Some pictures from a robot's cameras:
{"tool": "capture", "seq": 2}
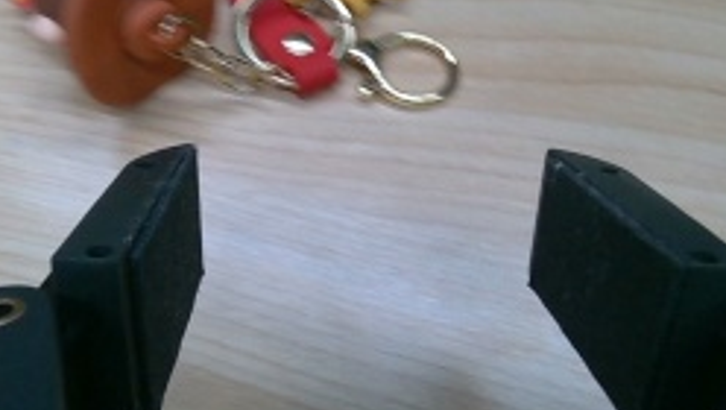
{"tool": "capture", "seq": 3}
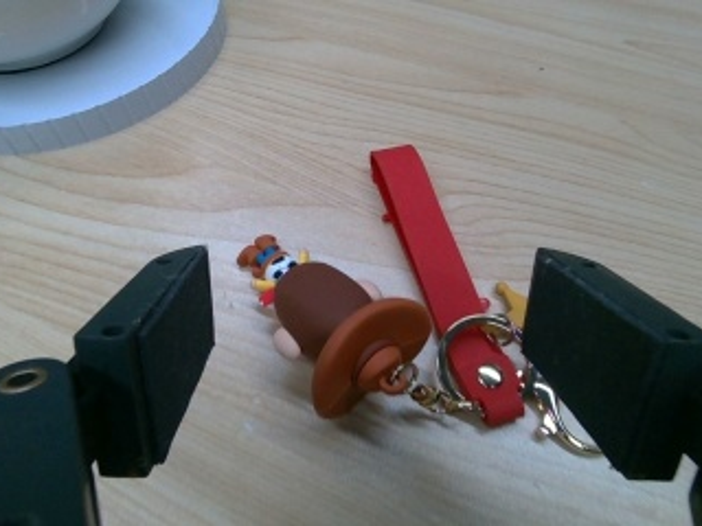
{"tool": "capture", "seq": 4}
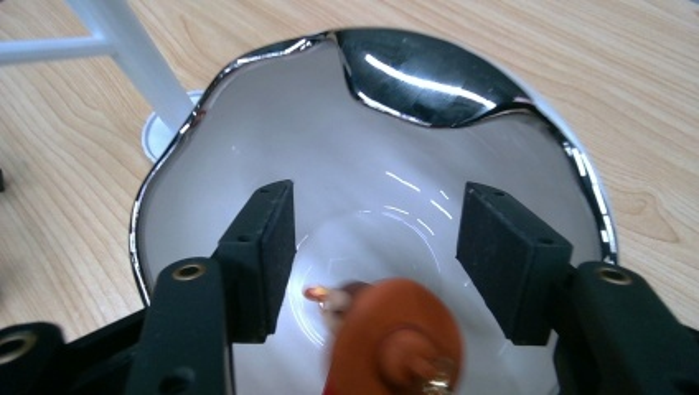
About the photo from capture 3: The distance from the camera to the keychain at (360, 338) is 122 millimetres.
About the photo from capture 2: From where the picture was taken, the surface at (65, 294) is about 65 millimetres away.
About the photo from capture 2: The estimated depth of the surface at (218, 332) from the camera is 130 millimetres.
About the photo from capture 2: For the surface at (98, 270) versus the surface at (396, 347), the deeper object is the surface at (396, 347).
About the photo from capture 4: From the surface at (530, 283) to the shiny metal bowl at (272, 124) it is 97 millimetres.
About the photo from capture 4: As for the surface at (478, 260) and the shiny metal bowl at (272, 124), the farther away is the shiny metal bowl at (272, 124).
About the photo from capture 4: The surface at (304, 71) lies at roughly 112 millimetres from the camera.
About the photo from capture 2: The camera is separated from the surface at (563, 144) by 159 millimetres.
